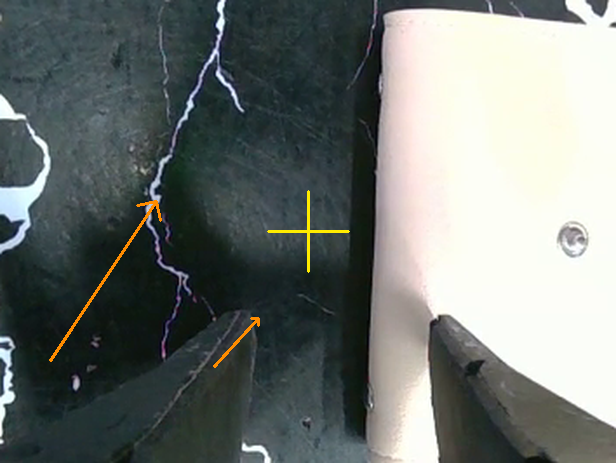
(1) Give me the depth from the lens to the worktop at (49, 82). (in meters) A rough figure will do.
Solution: 0.13
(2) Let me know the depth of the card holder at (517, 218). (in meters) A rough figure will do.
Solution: 0.16
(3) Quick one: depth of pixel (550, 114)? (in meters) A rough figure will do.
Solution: 0.15
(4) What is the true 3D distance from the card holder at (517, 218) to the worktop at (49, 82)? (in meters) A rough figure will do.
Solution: 0.10
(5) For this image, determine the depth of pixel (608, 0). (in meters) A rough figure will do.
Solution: 0.19
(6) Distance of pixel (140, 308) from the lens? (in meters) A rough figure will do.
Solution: 0.14
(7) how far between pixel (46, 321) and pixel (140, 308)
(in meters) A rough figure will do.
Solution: 0.02
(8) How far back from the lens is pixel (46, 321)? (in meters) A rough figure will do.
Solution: 0.14
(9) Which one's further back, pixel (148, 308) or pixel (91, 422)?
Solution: pixel (148, 308)
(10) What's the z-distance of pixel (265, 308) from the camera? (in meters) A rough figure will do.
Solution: 0.16
